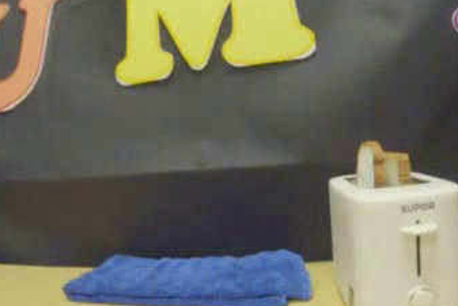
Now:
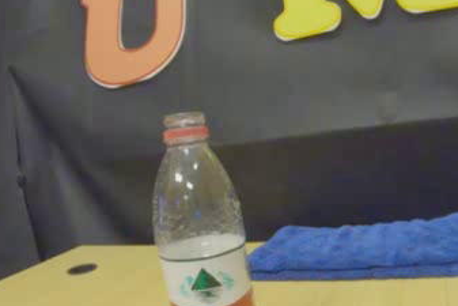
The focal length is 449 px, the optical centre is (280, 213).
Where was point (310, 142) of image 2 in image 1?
[136, 180]
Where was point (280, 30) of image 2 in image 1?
[120, 75]
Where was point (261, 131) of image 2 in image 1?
[96, 168]
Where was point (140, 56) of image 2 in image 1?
[3, 87]
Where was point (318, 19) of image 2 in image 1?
[153, 67]
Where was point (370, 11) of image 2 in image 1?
[198, 62]
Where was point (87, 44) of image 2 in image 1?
out of view
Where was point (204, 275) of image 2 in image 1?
moved
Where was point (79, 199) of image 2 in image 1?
out of view
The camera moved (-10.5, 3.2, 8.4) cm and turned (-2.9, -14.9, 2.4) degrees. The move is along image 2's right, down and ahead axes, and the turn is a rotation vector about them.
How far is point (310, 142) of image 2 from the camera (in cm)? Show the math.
Same point in image 1: (136, 180)
Lens distortion: too large to triangulate
Depth by eye ~ 73.0 cm
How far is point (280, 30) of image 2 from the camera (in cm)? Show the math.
Same point in image 1: (120, 75)
Lens distortion: too large to triangulate
Depth by eye ~ 71.1 cm
